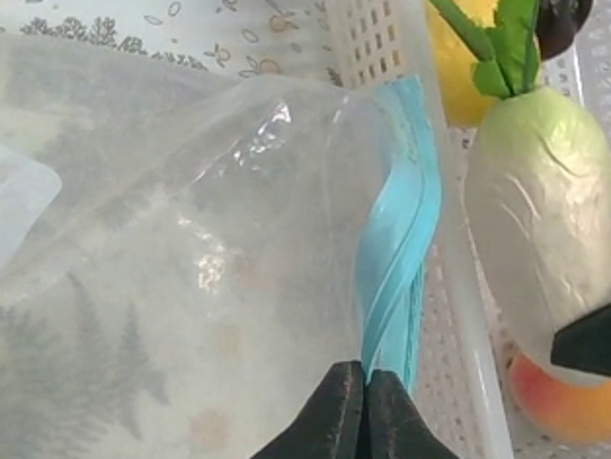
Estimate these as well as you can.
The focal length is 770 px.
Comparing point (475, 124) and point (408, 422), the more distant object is point (475, 124).
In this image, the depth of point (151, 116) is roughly 35.2cm.
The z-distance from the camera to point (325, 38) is 40.3cm.
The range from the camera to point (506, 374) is 43.1cm.
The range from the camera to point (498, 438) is 30.8cm.
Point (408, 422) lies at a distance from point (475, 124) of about 29.5cm.
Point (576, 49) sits 50.1cm from the camera.
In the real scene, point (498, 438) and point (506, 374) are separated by 12.8cm, point to point.
